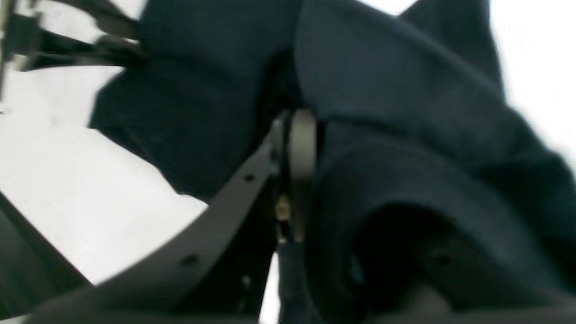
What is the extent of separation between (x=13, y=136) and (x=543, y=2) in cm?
50.2

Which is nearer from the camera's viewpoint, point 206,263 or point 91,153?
point 206,263

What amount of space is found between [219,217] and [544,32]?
0.264 meters

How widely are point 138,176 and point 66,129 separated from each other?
0.334 feet

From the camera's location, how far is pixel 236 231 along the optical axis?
0.213ft

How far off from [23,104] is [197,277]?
0.400 m

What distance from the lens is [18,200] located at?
335 millimetres

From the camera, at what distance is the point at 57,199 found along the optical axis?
1.050ft

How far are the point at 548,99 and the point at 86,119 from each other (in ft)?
1.308

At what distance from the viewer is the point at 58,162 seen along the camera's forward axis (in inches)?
12.74

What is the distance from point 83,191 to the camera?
311 mm

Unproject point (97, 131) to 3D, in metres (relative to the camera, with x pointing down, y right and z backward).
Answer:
(-0.030, -0.181, -0.311)

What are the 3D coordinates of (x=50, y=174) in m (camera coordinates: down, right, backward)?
(0.012, -0.232, -0.325)

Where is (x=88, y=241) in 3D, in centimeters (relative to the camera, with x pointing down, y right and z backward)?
(7.2, -18.2, -30.4)

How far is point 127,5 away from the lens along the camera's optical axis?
0.312 meters

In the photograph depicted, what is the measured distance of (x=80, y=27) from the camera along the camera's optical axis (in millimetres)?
325

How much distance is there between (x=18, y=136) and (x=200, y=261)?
391 millimetres

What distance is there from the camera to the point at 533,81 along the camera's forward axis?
20.3cm

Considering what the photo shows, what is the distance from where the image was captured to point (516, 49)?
0.207 m

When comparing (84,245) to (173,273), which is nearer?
(173,273)

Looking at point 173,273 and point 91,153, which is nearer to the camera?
point 173,273
